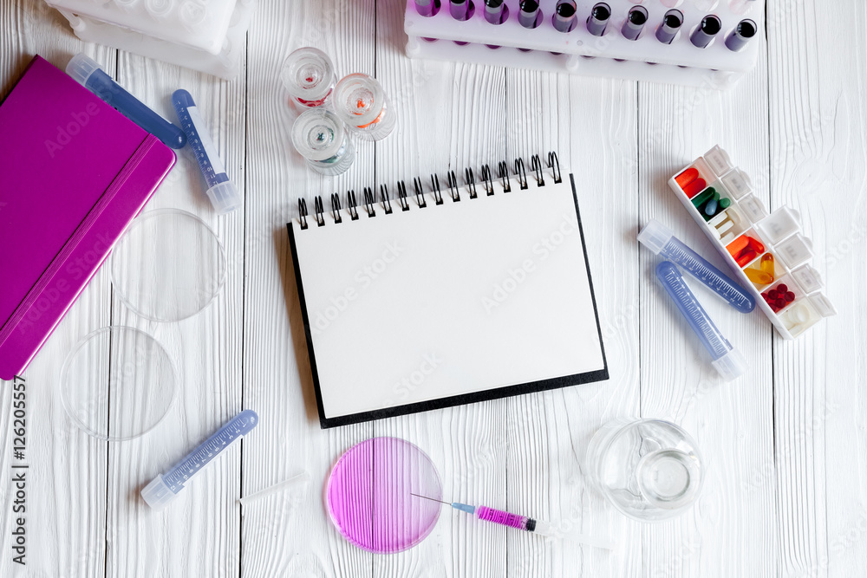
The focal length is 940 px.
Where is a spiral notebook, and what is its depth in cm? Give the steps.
Position in the image: (446, 294)
Edge pixels: (303, 320), (587, 268)
Apparent size = √((587 − 303)² + (320 − 268)²) = 289 px
Real size ≈ 21.5 cm
Depth = focal length × real size / apparent size = 940 × 21.5 / 289 = 69.9 cm
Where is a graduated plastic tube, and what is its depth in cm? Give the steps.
Position in the image: (700, 322)
Edge pixels: (660, 263), (738, 376)
Apparent size = √((738 − 660)² + (376 − 263)²) = 137 px
Real size ≈ 10.3 cm
Depth = focal length × real size / apparent size = 940 × 10.3 / 137 = 70.7 cm
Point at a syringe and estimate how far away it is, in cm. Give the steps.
Position in the image: (521, 523)
Edge pixels: (410, 492), (611, 546)
Apparent size = √((611 − 410)² + (546 − 492)²) = 208 px
Real size ≈ 15.5 cm
Depth = focal length × real size / apparent size = 940 × 15.5 / 208 = 70.0 cm
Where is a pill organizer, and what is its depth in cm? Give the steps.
Position in the image: (755, 243)
Edge pixels: (694, 161), (816, 322)
Apparent size = √((816 − 694)² + (322 − 161)²) = 202 px
Real size ≈ 15.0 cm
Depth = focal length × real size / apparent size = 940 × 15.0 / 202 = 69.8 cm
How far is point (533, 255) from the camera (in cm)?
70.0
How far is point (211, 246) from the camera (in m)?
0.703
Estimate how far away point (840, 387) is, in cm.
72.1
